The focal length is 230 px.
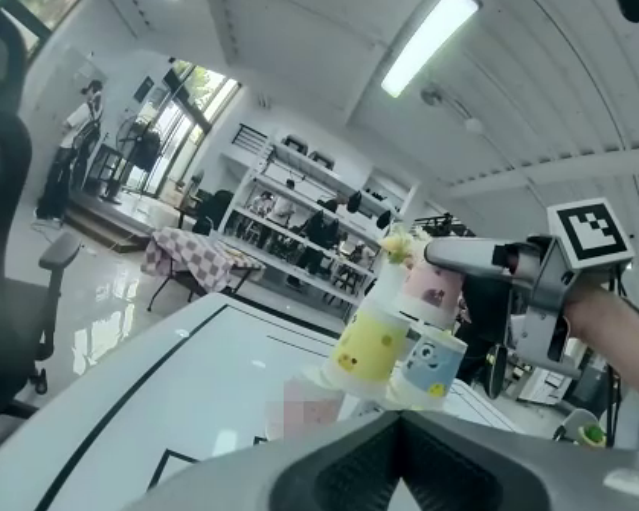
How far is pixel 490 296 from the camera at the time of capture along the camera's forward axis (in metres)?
0.194

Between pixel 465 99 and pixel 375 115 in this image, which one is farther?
pixel 375 115

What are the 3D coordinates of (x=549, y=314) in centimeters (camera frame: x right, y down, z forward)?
(18.2, 4.2, 12.0)

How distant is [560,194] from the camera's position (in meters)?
1.760

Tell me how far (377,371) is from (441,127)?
3.025 m

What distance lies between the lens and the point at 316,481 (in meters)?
0.062

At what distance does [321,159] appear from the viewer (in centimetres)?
297.3

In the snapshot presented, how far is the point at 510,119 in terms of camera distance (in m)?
1.589

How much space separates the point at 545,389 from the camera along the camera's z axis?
103.92 inches

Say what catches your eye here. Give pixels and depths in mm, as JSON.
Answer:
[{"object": "yellow cup", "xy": [368, 345], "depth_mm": 192}, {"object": "pink cup", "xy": [427, 282], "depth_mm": 206}, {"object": "blue cup", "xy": [433, 366], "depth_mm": 202}]

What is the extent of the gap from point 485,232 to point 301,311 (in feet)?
11.646

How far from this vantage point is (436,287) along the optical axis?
202mm

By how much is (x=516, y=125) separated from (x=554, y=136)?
0.381 metres

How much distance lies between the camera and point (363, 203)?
307.8cm

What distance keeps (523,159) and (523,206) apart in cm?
98.9

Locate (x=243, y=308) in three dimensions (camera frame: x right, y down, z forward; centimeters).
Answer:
(-17.7, 11.6, 53.2)

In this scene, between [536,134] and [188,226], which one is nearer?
[536,134]

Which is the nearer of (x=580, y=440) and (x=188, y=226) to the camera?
(x=580, y=440)
